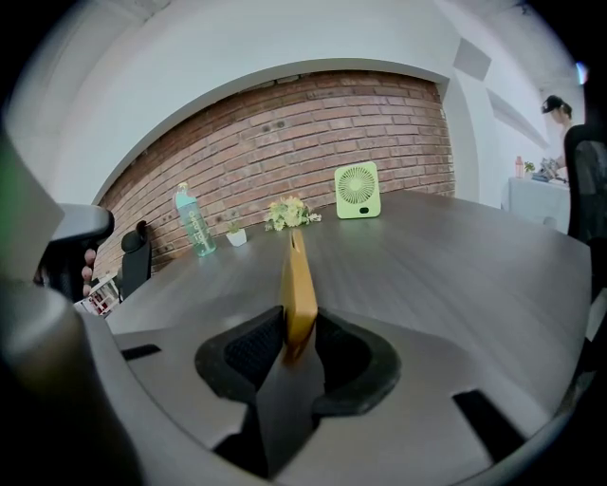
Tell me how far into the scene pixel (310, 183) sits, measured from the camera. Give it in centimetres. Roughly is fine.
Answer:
66 cm
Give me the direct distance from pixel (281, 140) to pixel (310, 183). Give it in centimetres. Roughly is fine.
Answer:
25 cm
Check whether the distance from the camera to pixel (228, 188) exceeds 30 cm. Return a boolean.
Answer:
True
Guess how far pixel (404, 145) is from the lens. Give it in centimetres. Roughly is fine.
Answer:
60 cm
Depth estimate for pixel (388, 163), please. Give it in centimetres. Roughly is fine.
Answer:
63 cm
